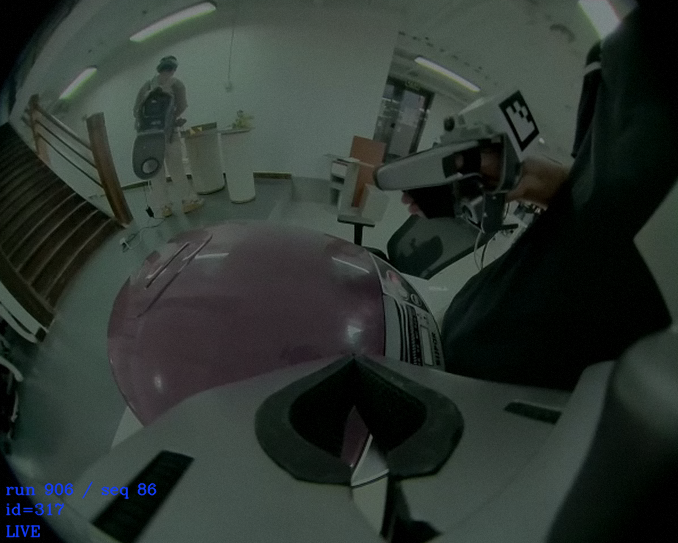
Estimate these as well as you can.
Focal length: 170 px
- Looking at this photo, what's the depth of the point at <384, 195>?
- 2.08 meters
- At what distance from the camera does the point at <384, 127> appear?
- 3.53 meters
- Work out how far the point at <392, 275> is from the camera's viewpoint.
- 0.19 meters
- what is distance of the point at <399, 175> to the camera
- 0.15 meters
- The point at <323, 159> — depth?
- 2.14 meters
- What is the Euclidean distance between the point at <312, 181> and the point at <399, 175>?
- 2.50 meters
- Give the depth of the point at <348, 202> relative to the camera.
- 2.33 meters
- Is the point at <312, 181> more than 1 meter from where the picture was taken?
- Yep
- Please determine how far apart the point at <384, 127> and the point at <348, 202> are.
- 3.13 meters
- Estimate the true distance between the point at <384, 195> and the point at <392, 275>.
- 2.20 meters
